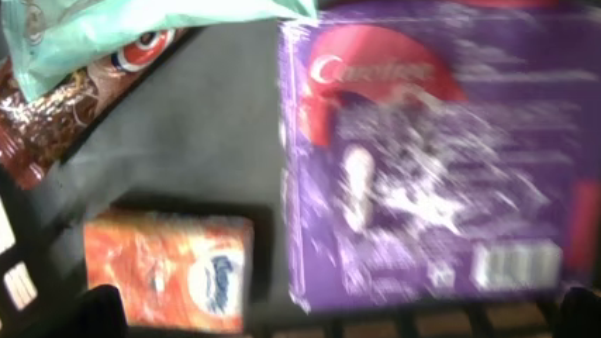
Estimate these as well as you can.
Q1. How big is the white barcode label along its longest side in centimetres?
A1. 3.5 cm.

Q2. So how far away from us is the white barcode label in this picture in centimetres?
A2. 18.0 cm.

